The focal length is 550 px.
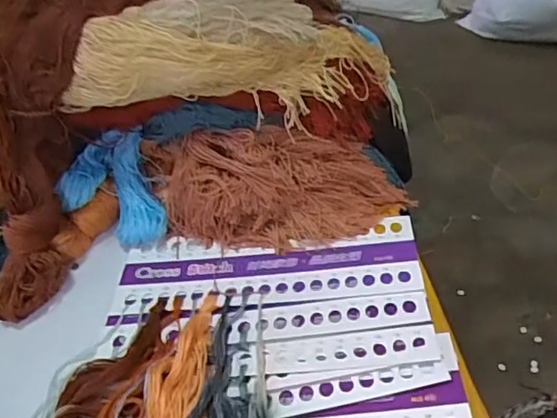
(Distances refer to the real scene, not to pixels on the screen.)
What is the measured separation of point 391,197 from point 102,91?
246 mm

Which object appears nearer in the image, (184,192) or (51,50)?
(51,50)

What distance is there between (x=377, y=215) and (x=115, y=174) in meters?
0.231

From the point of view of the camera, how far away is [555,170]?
4.007 ft

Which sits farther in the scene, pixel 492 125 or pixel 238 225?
pixel 492 125

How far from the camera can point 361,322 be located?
380 millimetres

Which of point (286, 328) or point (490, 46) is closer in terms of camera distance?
point (286, 328)

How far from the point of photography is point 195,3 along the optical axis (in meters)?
0.409

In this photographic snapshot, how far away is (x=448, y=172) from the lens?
1.255 meters

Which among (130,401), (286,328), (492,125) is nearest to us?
(130,401)

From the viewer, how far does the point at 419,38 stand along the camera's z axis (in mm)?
1506

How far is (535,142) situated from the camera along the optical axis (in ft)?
4.247

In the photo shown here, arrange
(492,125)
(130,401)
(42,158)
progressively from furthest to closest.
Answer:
(492,125) > (42,158) > (130,401)

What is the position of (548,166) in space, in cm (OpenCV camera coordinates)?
(62.1, -9.7, 123.1)

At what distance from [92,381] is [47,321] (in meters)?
0.082

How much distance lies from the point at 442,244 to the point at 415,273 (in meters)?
0.751

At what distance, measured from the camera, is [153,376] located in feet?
1.190

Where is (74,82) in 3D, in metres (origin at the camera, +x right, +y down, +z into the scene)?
(-0.152, -0.095, 0.421)

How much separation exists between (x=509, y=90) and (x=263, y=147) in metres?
1.121

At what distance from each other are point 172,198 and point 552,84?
48.90 inches

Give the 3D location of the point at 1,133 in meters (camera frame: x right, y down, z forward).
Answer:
(-0.201, -0.055, 0.411)

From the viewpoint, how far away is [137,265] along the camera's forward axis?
457 mm

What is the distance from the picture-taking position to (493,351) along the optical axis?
3.171ft
